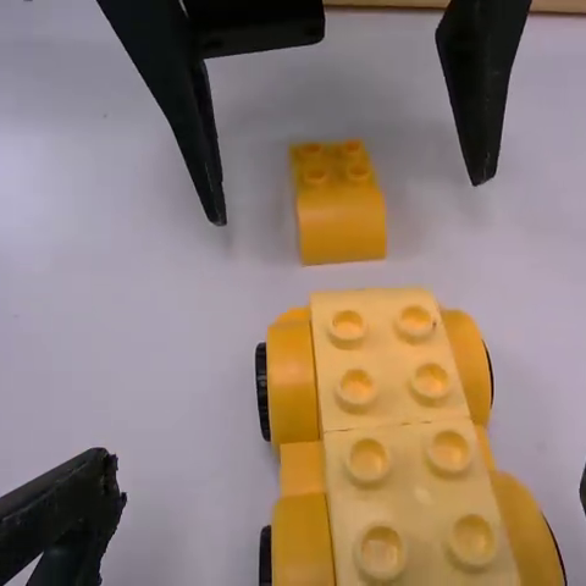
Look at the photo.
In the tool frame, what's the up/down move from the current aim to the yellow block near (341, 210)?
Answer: The yellow block near (341, 210) is 1.0 inches up.
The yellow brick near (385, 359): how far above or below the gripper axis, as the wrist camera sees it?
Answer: I'd say 0.5 inches up.
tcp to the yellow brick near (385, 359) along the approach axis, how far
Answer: Estimated 0.9 inches.
